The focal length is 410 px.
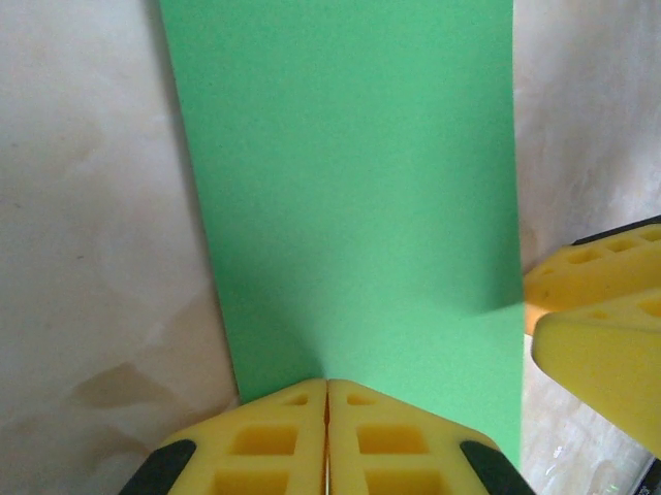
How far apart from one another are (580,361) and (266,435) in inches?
3.19

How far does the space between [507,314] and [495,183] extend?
0.05m

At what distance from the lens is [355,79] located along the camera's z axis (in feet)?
0.27

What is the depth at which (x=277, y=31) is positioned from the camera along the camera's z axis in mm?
70

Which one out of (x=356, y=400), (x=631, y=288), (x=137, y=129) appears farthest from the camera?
(x=631, y=288)

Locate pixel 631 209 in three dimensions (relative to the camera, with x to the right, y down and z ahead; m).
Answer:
(0.157, -0.021, 0.204)

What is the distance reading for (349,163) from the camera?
0.09 m

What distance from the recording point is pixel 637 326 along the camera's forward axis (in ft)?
0.30

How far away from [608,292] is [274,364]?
0.11 meters

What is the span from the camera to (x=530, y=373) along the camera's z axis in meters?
0.17

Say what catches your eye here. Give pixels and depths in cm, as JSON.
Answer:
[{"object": "sheet", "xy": [352, 175], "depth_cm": 8.7}]

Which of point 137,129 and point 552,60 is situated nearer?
point 137,129

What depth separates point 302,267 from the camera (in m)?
0.08

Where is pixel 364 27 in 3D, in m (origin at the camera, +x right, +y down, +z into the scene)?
(0.008, -0.045, 0.081)

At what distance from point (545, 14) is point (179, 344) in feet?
0.45

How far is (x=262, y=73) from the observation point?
0.231ft

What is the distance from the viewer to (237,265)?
7.4cm

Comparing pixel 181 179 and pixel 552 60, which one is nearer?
pixel 181 179
